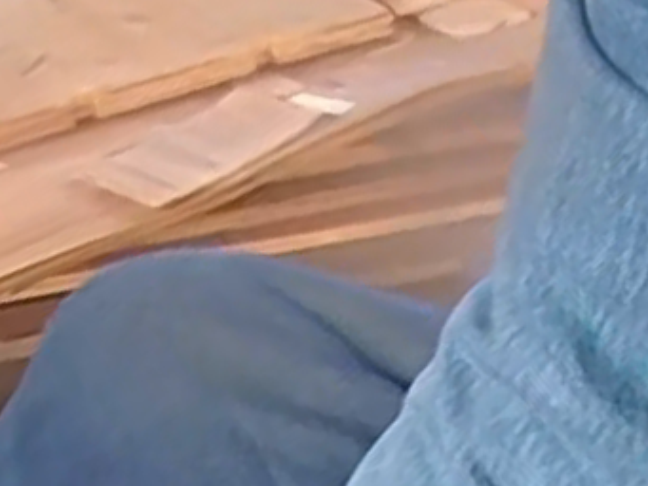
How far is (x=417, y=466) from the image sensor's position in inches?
15.96

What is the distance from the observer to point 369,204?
1271mm

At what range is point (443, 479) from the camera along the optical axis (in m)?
0.394

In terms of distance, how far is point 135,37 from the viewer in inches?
44.39

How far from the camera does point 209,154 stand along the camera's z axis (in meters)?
1.020

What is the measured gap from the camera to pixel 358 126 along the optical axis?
105.7 centimetres

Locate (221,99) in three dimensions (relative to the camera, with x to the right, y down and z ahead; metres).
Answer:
(-0.093, -0.127, 1.090)

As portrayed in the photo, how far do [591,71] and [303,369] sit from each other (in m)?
0.222

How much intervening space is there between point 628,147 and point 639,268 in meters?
0.033

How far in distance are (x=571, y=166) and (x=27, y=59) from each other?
0.846 m

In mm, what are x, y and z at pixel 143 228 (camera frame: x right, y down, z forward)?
(-141, -11, 941)

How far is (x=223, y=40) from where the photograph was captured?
44.94 inches

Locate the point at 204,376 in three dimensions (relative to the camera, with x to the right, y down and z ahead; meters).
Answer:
(-0.051, 0.057, 0.516)

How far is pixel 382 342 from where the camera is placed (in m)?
0.515

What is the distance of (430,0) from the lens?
1.320 meters
